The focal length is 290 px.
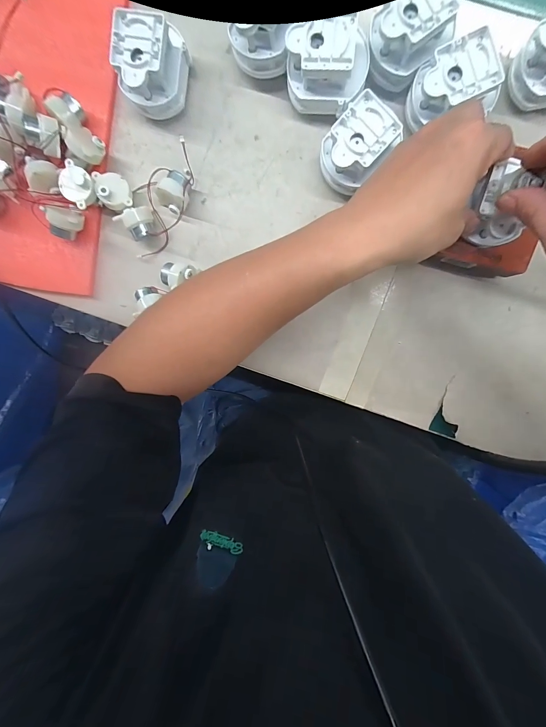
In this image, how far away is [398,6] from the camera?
228mm

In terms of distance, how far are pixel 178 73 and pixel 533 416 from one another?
48.6 centimetres

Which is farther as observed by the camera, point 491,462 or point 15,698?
point 491,462

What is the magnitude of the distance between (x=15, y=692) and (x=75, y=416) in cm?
12.9

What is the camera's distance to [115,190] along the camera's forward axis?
28.4cm

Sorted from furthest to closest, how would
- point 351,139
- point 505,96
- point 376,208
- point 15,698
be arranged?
point 505,96 > point 351,139 > point 376,208 > point 15,698

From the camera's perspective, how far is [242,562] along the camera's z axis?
0.579ft

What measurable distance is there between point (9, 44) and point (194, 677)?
0.526m

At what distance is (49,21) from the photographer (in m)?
0.287

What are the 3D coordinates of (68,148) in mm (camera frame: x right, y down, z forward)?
(-191, -201, 273)

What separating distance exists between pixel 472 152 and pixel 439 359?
0.627ft

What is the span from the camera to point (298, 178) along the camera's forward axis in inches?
11.53

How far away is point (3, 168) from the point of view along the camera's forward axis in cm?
28.6

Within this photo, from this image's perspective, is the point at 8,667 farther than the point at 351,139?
No

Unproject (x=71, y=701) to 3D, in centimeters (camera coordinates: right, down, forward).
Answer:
(-7.8, 13.2, 11.1)

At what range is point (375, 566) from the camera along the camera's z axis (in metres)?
0.185

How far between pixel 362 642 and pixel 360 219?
0.234m

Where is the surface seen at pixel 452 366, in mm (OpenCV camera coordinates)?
(191, 3, 307)

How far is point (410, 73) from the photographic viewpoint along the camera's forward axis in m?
0.253

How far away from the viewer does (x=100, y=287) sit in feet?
1.056

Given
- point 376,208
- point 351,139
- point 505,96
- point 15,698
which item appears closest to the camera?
point 15,698

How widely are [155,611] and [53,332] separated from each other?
73.1cm

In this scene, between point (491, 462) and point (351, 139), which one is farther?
point (491, 462)
